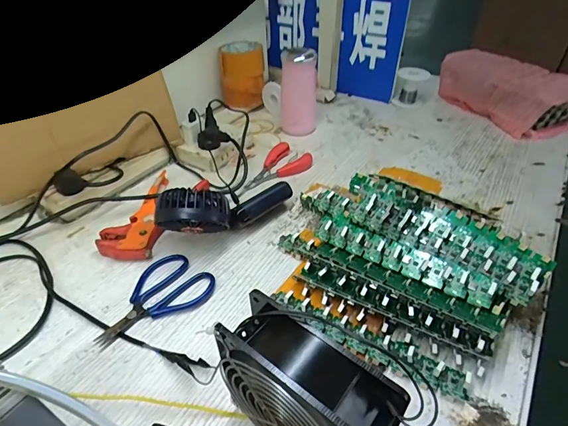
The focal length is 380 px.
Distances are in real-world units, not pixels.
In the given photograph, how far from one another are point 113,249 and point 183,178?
172 mm

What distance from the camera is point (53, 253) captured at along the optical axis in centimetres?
46.4

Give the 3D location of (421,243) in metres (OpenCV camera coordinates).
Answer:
(0.145, 0.033, 0.397)

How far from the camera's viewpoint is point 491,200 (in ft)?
1.720

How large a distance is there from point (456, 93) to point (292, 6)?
0.368 metres

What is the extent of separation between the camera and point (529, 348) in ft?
1.173

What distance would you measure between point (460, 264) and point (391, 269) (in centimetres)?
6.7

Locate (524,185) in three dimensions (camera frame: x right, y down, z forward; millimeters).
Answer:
(345, -40, 541)

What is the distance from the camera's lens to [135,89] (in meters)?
0.534

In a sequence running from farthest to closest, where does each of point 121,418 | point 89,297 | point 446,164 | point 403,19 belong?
point 403,19
point 446,164
point 89,297
point 121,418

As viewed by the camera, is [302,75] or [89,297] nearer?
[89,297]

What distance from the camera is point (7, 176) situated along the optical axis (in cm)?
47.4

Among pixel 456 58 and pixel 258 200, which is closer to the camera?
pixel 258 200

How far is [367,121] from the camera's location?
2.320 feet

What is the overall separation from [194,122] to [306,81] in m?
0.197

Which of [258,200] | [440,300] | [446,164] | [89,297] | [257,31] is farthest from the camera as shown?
[257,31]

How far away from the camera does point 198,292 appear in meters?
0.413

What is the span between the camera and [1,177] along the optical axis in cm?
47.0

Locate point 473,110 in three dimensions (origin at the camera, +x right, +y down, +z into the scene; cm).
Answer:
(35.7, -19.3, 70.9)

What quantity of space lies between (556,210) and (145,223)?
54.2 cm

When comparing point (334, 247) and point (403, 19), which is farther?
point (403, 19)

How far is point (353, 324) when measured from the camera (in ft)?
1.247

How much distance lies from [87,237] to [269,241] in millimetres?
236
